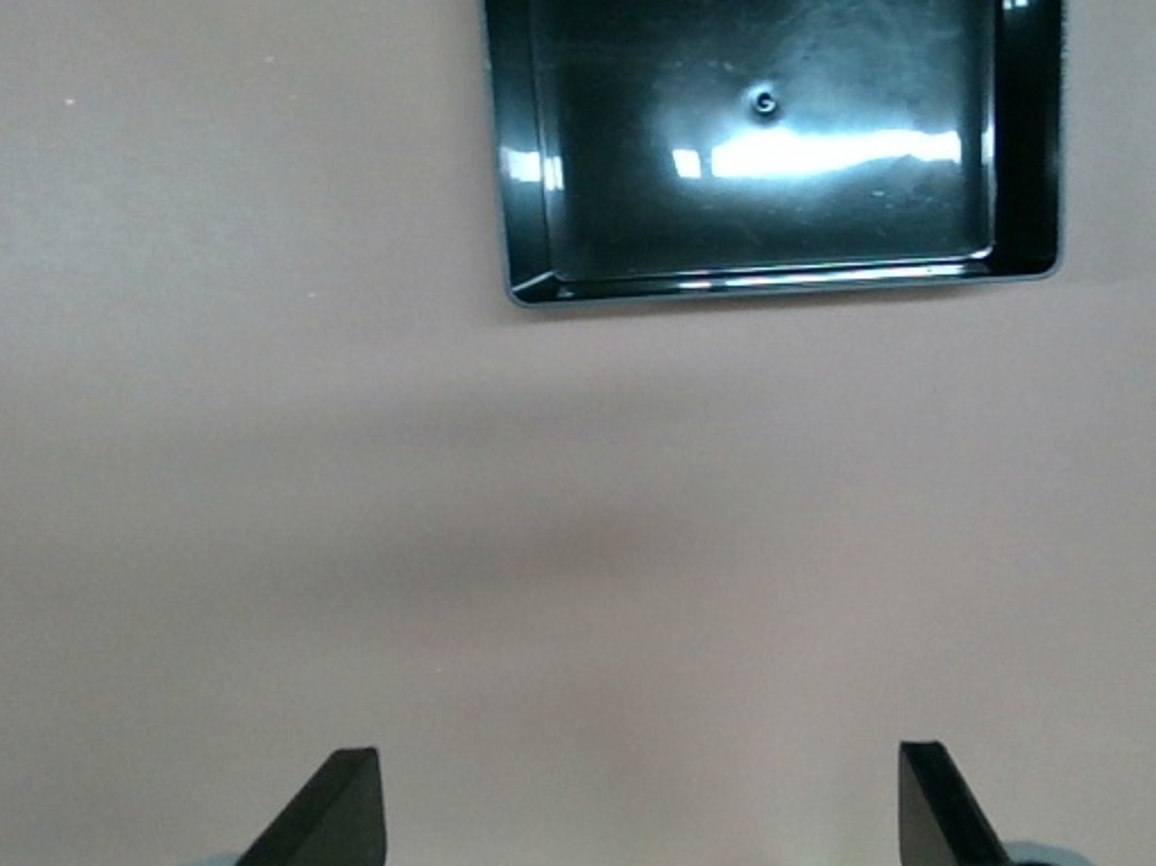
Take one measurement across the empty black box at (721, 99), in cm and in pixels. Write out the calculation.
Real span ≈ 33.9 cm
Opposite edges: (493, 99), (1059, 99)
Span in pixels = 1059 - 493 = 566 px
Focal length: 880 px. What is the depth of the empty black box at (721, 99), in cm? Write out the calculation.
Distance = focal length × real span / span in pixels = 880 × 33.9 / 566 = 52.7 cm
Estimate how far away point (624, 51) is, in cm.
57.0
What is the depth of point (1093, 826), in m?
0.68
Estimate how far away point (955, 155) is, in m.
0.58
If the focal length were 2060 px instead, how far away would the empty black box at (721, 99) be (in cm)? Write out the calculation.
Distance = focal length × real span / span in pixels = 2060 × 33.9 / 566 = 123.4 cm
